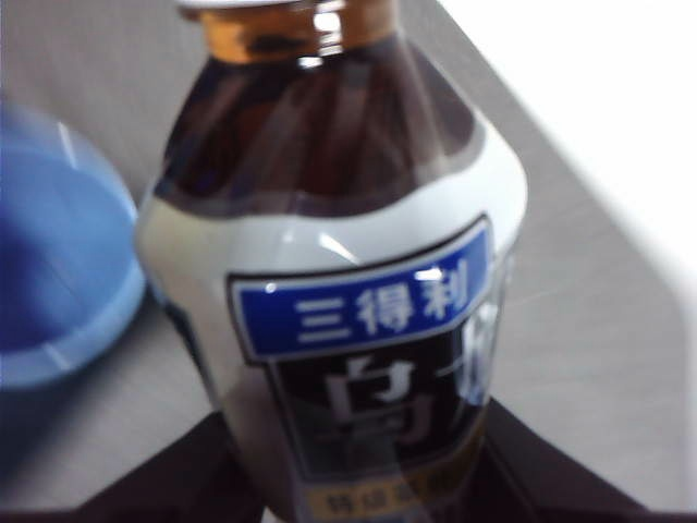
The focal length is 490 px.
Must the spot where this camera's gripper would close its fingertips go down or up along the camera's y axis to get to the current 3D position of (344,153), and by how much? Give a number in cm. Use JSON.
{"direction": "up", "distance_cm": 4.9}

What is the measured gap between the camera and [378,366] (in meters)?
0.062

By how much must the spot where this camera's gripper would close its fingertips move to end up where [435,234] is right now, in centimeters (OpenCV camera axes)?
(3.3, -4.1, 9.3)

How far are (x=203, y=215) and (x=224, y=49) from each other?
0.060 m

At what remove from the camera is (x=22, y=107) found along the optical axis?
0.892 feet

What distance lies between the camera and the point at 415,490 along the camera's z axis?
70mm

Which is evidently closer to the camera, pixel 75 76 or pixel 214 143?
pixel 214 143

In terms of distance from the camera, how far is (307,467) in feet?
0.222

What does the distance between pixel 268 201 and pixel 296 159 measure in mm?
15

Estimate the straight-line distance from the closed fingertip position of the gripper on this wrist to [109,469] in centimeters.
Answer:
19.4

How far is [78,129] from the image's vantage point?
287mm

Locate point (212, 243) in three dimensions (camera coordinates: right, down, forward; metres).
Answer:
(-0.019, -0.002, 0.064)

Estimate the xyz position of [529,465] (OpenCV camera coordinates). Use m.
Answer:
(0.027, 0.032, 0.076)

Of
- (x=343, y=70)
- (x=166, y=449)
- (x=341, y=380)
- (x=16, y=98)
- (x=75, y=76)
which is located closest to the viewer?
(x=341, y=380)

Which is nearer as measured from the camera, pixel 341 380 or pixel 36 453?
pixel 341 380

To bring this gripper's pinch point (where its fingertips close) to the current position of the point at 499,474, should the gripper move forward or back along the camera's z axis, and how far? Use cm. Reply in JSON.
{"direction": "back", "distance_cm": 4.4}

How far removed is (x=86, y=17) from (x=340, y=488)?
0.341 meters

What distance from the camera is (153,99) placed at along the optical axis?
12.54 inches

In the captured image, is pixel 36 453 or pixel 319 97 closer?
pixel 319 97

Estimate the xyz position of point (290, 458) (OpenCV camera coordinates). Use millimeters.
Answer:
(-9, 27, 68)

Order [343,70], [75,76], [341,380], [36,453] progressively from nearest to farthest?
[341,380], [343,70], [36,453], [75,76]

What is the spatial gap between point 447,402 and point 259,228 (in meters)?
0.040

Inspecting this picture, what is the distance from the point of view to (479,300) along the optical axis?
273 millimetres

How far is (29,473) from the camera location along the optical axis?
0.232 meters

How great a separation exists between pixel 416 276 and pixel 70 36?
32.5 centimetres

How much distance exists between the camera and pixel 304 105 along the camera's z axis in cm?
10.0
